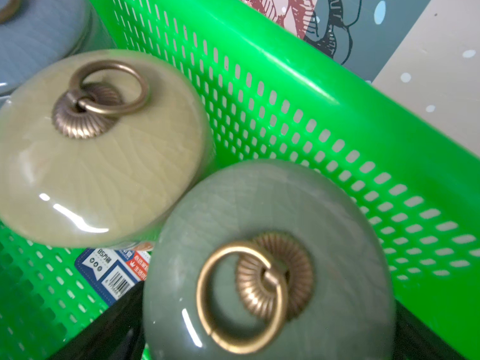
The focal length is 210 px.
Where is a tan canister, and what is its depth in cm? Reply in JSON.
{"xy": [91, 164], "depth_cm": 7.1}
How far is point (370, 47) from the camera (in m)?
0.210
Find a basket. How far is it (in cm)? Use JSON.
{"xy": [410, 138], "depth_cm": 8.1}
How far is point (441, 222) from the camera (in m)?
0.087
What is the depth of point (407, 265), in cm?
11.5
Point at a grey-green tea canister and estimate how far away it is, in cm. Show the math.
Pixel: (262, 217)
Edge pixels: (151, 260), (386, 260)
Span in pixels = 386 - 151 = 235 px
Physical span ≈ 7.6 cm
Depth = focal length * physical span / span in pixels = 210 * 7.6 / 235 = 6.8 cm
